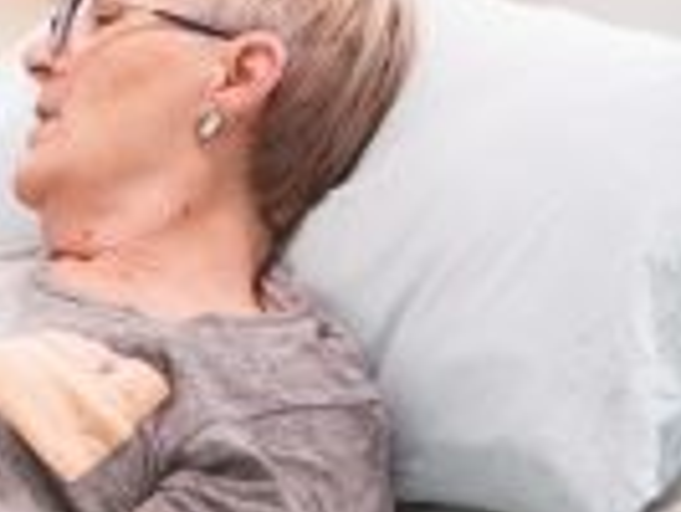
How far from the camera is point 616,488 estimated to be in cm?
203

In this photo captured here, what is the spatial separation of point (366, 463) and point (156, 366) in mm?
123

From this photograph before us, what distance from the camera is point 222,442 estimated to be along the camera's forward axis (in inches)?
78.4

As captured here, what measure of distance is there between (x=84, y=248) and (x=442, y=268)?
0.68 feet

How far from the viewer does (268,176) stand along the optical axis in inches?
87.1

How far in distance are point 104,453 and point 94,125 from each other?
249mm

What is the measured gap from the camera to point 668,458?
6.78 ft

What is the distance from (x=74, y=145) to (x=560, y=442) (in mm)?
343

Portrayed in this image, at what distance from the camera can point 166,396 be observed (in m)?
2.04

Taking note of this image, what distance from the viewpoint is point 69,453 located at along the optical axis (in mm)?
1998

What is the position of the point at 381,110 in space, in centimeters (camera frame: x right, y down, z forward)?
(2, -8, 224)

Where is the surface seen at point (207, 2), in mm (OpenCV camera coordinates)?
(-75, -143, 2170)

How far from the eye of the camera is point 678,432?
2.07 metres

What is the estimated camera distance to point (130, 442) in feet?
6.61

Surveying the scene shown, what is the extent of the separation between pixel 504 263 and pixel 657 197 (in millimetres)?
92

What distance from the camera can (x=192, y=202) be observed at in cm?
218

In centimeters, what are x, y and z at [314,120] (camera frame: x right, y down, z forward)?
(-1, -8, 221)
